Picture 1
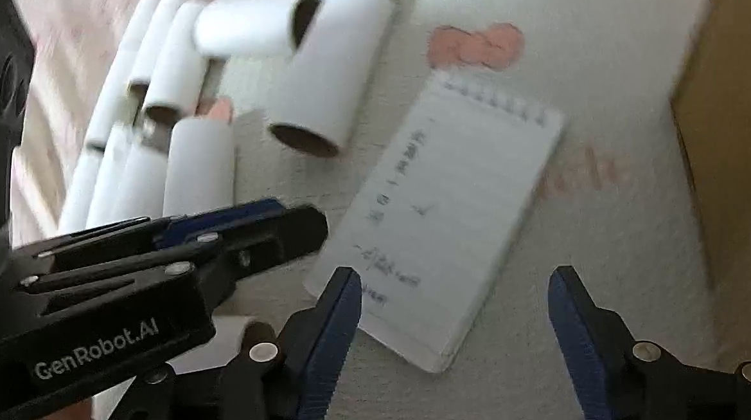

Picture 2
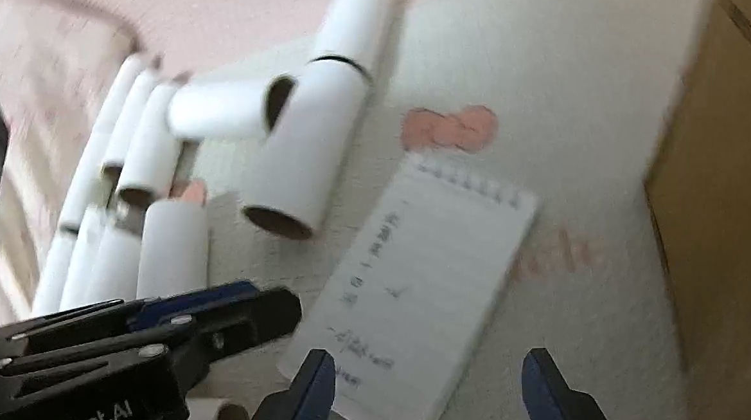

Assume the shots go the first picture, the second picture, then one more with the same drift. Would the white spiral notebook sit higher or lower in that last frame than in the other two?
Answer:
lower
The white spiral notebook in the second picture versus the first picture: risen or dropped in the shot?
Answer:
dropped
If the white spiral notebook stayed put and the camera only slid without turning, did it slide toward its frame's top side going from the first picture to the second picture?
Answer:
yes
